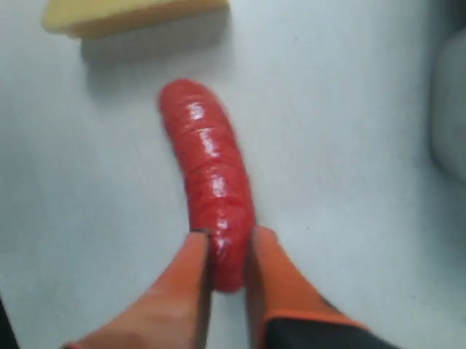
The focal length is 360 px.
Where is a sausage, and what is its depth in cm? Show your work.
Position in the image: (212, 175)
Opposite edges: (187, 79), (241, 287)
Size in pixels = sqrt((241 - 187)^2 + (287 - 79)^2) = 215 px
Real size ≈ 9.4 cm
Depth = focal length * real size / size in pixels = 360 * 9.4 / 215 = 15.7 cm
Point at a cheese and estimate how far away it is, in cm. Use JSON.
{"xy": [132, 14], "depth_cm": 14.0}
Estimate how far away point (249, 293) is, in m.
0.11
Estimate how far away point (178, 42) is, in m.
0.17
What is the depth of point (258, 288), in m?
0.09
